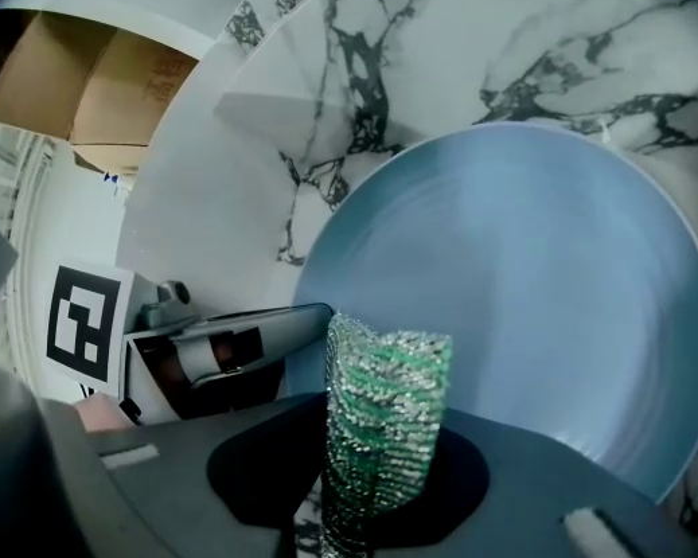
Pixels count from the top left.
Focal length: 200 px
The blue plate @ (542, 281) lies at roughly 81 mm from the camera.
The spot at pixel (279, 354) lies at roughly 120 mm from the camera.
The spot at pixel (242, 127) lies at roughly 174 mm from the camera.
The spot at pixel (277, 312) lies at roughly 128 mm from the camera.
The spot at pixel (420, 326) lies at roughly 119 mm from the camera.
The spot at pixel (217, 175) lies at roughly 174 mm from the camera.
